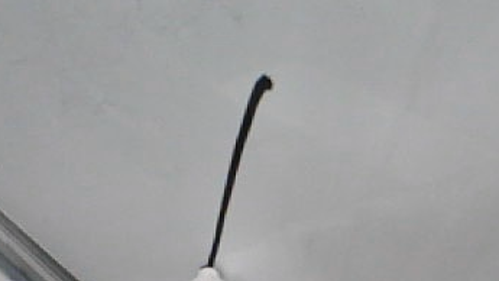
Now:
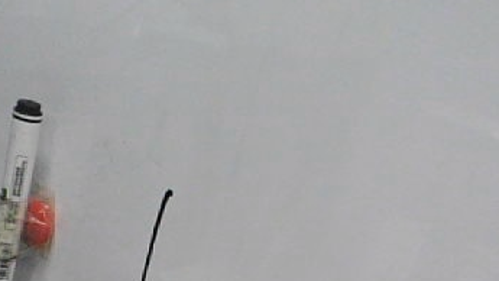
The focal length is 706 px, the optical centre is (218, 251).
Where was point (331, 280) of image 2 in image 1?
out of view
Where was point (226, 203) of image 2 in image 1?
[398, 119]
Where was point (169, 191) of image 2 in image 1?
[265, 79]
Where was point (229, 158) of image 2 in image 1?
[412, 18]
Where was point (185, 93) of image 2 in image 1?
out of view
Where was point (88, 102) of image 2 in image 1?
out of view
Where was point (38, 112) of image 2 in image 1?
out of view
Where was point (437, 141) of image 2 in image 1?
out of view
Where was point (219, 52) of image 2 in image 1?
out of view
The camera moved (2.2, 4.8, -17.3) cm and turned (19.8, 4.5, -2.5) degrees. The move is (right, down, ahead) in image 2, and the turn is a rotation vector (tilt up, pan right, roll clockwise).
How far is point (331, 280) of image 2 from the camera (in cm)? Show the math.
Match in image 1: out of view, so can't triangulate
Depth by eye ~ 29.2 cm
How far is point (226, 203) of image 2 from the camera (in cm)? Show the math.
Match in image 1: (398, 119)
Lens distortion: small
With the camera's turn undone = (398, 119) rotated by (-19.8, -4.5, 2.5) degrees = (339, 372)
Disparity in y = 372 - 203 = 169 px
Pixels from centre = 372 - 251 = 121 px
Depth = (focal length * move down - pixels from centre * move ahead) / disparity = (706 * 4.8 - 121 * (-17.3)) / 169 = (3388.8 - (-2093.3)) / 169 = 5482.1 / 169 = 32.4 cm
